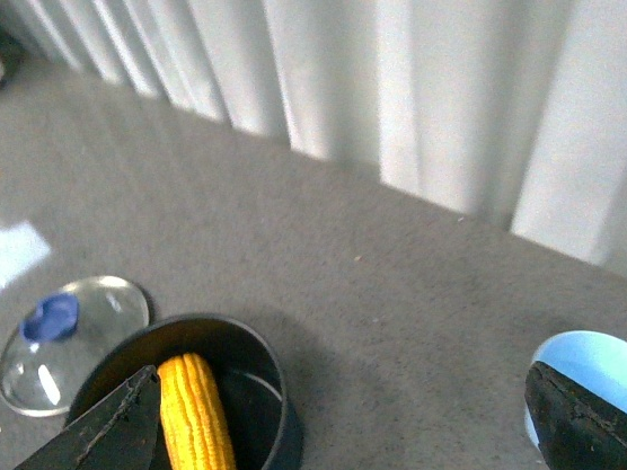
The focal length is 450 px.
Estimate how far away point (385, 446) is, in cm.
36.8
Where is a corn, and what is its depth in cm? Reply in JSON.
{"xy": [197, 440], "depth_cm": 33.8}
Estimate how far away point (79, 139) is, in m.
0.840
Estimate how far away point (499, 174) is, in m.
0.492
